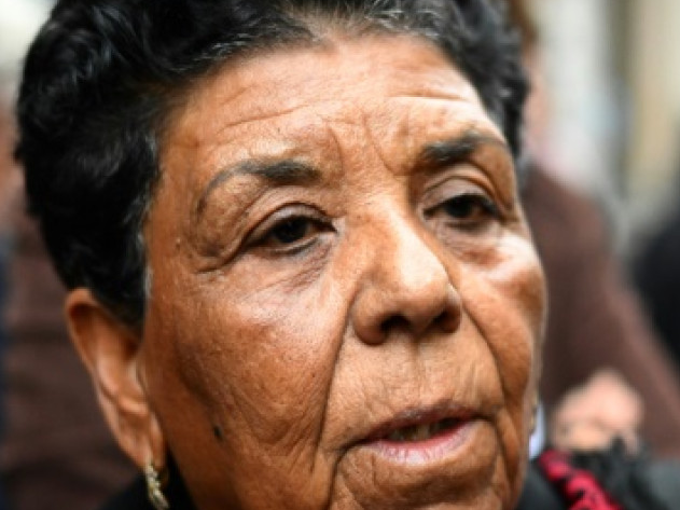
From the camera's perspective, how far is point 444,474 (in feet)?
5.38

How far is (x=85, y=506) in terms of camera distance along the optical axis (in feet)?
8.99

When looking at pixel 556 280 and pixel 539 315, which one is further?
pixel 556 280

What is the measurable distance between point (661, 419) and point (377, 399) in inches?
55.0

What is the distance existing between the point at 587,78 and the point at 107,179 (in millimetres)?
12144

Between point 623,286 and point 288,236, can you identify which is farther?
point 623,286

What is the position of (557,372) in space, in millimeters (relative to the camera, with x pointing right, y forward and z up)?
(458, 2909, -247)

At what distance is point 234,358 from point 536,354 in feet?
1.30

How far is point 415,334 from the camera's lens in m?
1.67

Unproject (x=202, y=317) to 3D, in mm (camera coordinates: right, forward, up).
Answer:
(-171, 1765, -79)

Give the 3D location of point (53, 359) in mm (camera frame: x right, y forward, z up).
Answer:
(-563, 2821, -208)

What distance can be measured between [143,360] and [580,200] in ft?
4.98

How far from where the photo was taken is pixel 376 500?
165 cm

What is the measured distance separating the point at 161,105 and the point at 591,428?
1156mm

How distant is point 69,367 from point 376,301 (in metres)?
1.30

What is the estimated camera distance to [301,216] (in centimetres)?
173

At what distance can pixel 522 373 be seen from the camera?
1753 millimetres

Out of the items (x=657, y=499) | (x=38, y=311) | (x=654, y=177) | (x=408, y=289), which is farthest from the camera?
(x=654, y=177)

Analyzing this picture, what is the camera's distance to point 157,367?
1867mm

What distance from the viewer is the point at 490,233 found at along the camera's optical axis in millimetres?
1833

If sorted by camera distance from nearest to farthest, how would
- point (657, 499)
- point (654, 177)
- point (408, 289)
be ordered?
point (408, 289)
point (657, 499)
point (654, 177)

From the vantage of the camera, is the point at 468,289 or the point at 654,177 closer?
the point at 468,289

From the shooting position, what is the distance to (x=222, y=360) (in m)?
1.74
